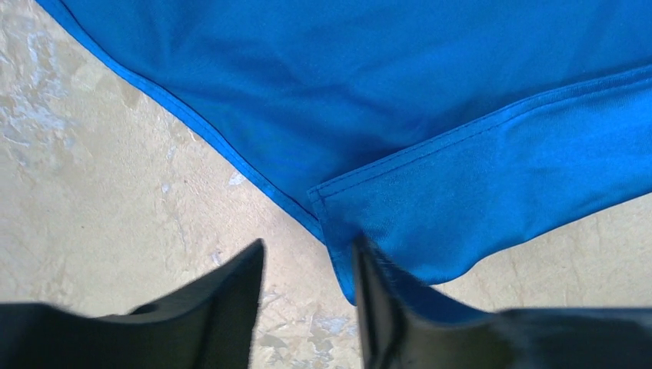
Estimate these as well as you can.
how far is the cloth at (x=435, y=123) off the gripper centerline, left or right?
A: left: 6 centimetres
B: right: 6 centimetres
B
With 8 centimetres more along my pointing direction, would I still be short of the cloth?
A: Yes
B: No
B
